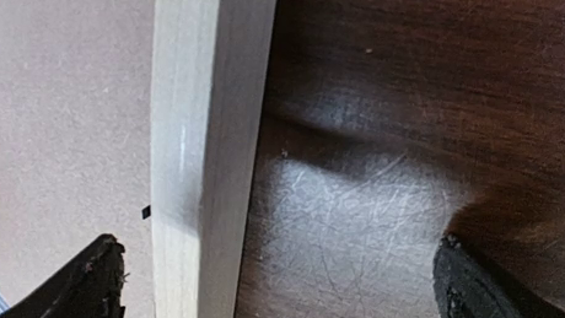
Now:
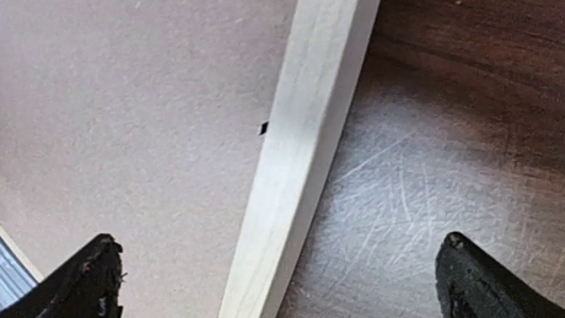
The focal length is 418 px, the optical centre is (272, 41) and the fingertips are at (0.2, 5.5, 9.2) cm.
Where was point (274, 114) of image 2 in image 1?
[154, 199]
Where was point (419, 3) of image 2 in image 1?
[318, 53]
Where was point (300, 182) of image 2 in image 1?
[194, 267]
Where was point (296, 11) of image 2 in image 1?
[152, 86]
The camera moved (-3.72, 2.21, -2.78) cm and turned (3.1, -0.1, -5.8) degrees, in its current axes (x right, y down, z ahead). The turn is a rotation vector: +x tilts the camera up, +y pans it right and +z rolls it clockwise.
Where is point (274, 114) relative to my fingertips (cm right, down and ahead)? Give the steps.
Match in image 1: (154, 199)
Lens distortion: large, but it has little effect on this depth
With the camera's turn undone = (154, 199) rotated by (-3.1, 0.1, 5.8) degrees = (135, 212)
Shift in x = 135 - 274 = -139 px
Pixels from centre = 135 - 272 = -137 px
Depth = (focal length · move right - pixels from centre · move ahead) / shift = (418 · (-3.72) - (-137) · (-2.78)) / (-139) = (-1554.96 - 380.86) / (-139) = -1935.82 / (-139) = 13.9 cm
Right of the camera = (x - centre x) · depth / focal length = (274 - 272) · 13.9 / 418 = 0.1 cm
Down from the camera = (y - centre y) · depth / focal length = (114 - 41) · 13.9 / 418 = 2.4 cm
Offset = (right, down, depth) - fingertips = (0.1, 2.4, 13.9) - (0.2, 5.5, 9.2) = (-0.1, -3.1, 4.7) cm
Between the fingers? no
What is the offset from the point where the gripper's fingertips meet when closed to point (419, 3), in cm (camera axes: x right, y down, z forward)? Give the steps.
Match in image 1: (318, 53)
Lens distortion: small
With the camera's turn undone = (318, 53) rotated by (-3.1, 0.1, 5.8) degrees = (316, 80)
Shift in x = 316 - 419 = -103 px
Pixels from centre = 316 - 272 = 44 px
Depth = (focal length · move right - pixels from centre · move ahead) / shift = (418 · (-3.72) - 44 · (-2.78)) / (-103) = (-1554.96 - (-122.32)) / (-103) = -1432.64 / (-103) = 13.9 cm
Right of the camera ≈ 5.1 cm
Down from the camera ≈ -1.4 cm
Offset = (right, down, depth) - fingertips = (5.1, -1.4, 13.9) - (0.2, 5.5, 9.2) = (4.9, -6.9, 4.7) cm
Between the fingers? no
